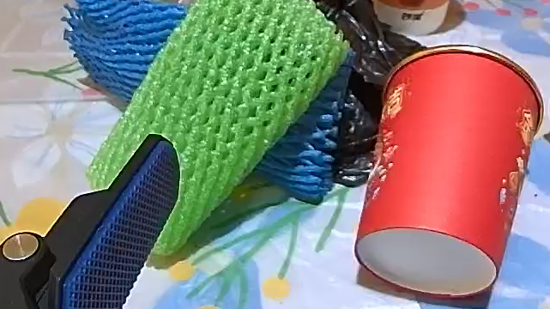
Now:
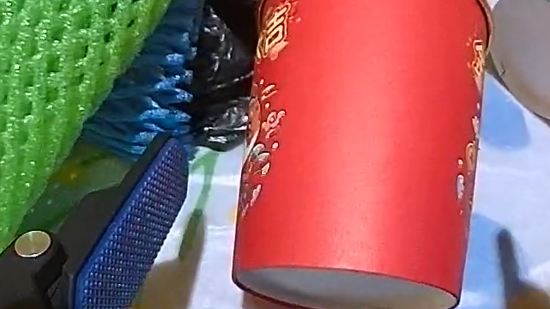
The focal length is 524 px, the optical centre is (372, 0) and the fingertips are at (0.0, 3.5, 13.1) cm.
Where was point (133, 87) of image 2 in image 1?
[297, 135]
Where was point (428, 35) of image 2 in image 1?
[491, 109]
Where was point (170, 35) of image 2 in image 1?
[325, 102]
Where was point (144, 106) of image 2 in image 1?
[303, 148]
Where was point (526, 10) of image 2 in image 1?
out of view
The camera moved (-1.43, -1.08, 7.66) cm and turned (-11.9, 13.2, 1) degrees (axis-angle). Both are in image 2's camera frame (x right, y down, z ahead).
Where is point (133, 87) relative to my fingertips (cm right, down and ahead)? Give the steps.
Same point in image 1: (297, 135)
Lens distortion: noticeable, but triangulation still works here
With the camera's turn undone = (297, 135) rotated by (11.9, -13.2, -1) degrees = (173, 30)
Shift in y = 30 - 87 = -57 px
Pixels from centre = 30 - 0 = 30 px
Depth = (focal length × move down - pixels from centre × move ahead) / shift = (524 × (-1.08) - 30 × 7.66) / (-57) = (-565.92 - 229.8) / (-57) = -795.72 / (-57) = 14.0 cm
Right of the camera ≈ -7.0 cm
Down from the camera ≈ 2.5 cm
From the fingertips = (right, down, depth) - fingertips = (-7.0, 2.5, 14.0) - (0.0, 3.5, 13.1) = (-7.0, -1.0, 0.9) cm
Between the fingers? no
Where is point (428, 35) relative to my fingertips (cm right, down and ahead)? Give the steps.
Same point in image 1: (491, 109)
Lens distortion: small
With the camera's turn undone = (491, 109) rotated by (11.9, -13.2, -1) degrees = (368, -4)
Shift in x = 368 - 428 = -60 px
Pixels from centre = 368 - 372 = -4 px
Depth = (focal length × move right - pixels from centre × move ahead) / shift = (524 × (-1.43) - (-4) × 7.66) / (-60) = (-749.32 - (-30.64)) / (-60) = -718.68 / (-60) = 12.0 cm
Right of the camera = (x - centre x) × depth / focal length = (428 - 372) × 12.0 / 524 = 1.3 cm
Down from the camera = (y - centre y) × depth / focal length = (35 - 0) × 12.0 / 524 = 0.8 cm
From the fingertips = (right, down, depth) - fingertips = (1.3, 0.8, 12.0) - (0.0, 3.5, 13.1) = (1.3, -2.7, -1.1) cm
Between the fingers? no
